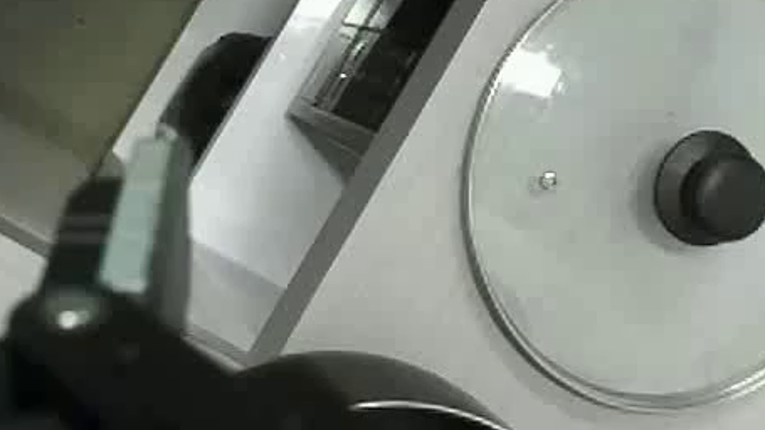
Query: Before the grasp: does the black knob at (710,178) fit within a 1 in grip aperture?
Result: no
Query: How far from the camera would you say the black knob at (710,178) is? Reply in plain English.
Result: 25.4 in, roughly.
